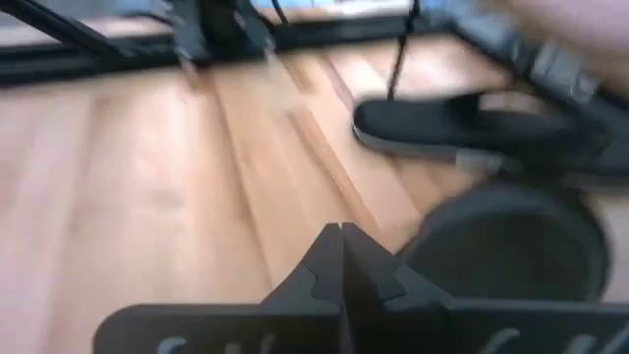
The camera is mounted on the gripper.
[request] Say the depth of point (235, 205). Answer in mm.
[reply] 267 millimeters
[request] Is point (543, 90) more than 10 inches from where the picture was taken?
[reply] yes
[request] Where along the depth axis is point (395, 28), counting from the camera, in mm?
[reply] 502 millimeters
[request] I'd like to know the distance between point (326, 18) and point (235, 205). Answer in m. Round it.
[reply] 0.37 meters
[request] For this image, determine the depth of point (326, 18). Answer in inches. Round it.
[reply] 20 inches
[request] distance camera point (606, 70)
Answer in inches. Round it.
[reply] 7 inches
